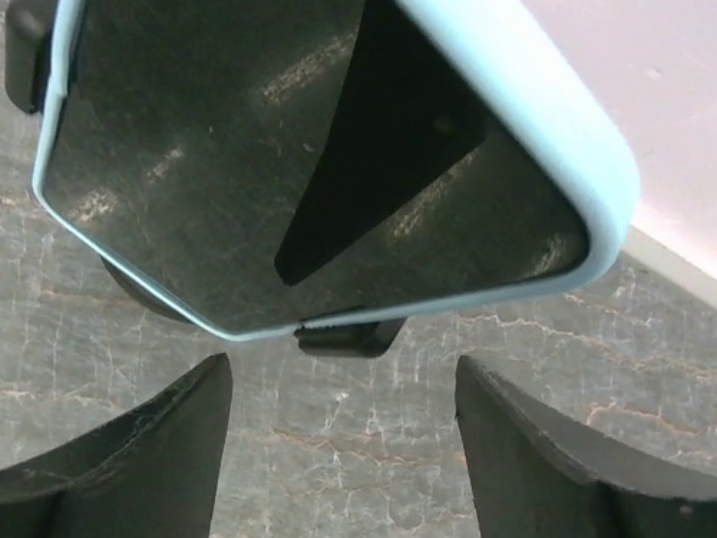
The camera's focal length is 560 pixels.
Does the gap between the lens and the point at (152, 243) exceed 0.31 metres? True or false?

false

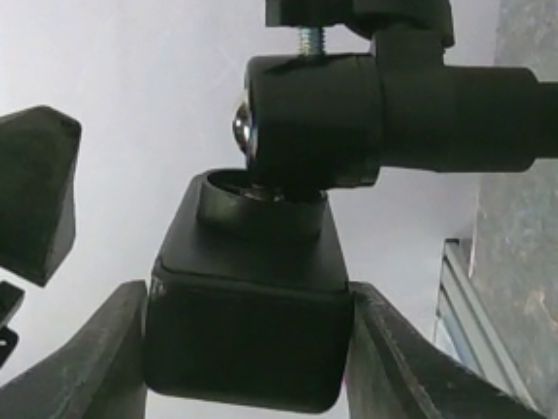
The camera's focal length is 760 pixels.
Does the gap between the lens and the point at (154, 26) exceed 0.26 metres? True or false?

true

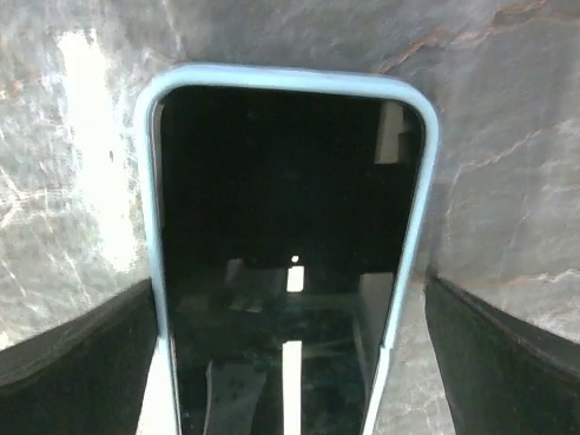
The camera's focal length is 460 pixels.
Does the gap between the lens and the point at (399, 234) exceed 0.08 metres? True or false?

true

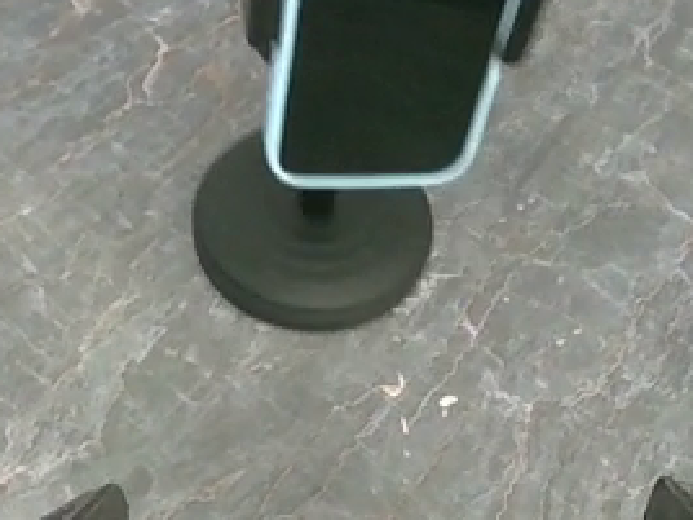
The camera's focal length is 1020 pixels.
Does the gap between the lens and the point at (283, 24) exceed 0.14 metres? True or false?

true

